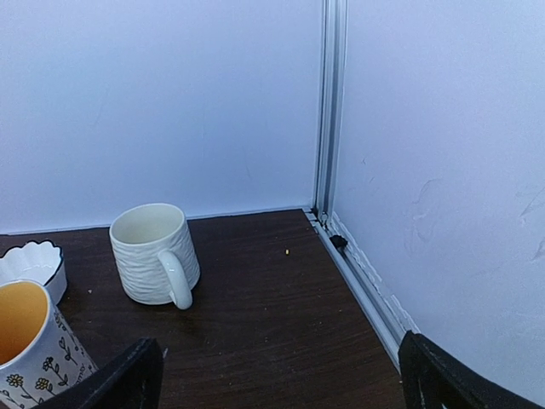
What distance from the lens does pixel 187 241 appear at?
31.2 centimetres

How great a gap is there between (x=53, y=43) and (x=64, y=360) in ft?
1.518

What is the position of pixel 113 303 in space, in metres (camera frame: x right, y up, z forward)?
(-0.196, -0.122, 0.296)

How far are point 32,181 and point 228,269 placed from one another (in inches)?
16.13

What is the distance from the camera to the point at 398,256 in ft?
1.115

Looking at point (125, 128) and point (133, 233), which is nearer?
point (133, 233)

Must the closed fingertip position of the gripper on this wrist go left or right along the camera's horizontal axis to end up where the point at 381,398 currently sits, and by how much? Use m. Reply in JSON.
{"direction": "right", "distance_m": 0.091}

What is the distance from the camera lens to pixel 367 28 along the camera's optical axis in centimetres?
34.4

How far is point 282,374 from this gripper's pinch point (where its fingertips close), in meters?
0.174

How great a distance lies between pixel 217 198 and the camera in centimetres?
50.6

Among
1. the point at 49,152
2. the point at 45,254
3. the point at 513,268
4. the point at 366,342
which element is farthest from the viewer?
the point at 49,152

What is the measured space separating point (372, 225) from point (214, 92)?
31.5 cm

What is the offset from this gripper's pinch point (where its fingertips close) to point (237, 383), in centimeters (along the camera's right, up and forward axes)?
(-3.7, -10.7, 13.1)

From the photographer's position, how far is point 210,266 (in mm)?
370

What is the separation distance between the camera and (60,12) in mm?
302

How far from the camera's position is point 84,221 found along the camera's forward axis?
0.461 m

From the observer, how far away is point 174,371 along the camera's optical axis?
0.228 m

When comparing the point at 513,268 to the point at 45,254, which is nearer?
the point at 513,268

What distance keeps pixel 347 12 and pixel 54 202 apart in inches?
23.91

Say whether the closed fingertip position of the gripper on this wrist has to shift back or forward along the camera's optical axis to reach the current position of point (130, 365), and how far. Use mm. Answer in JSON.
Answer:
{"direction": "back", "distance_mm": 18}

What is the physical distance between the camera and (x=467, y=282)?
224 millimetres

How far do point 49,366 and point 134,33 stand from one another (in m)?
0.439

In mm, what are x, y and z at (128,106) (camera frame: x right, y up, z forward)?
(-237, 152, 403)

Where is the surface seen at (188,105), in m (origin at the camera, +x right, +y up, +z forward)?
(-0.139, 0.154, 0.426)

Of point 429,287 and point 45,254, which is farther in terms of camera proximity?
point 45,254

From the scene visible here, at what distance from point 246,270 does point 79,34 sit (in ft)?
1.470

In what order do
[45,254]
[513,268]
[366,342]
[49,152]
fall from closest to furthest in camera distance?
[513,268] < [366,342] < [45,254] < [49,152]
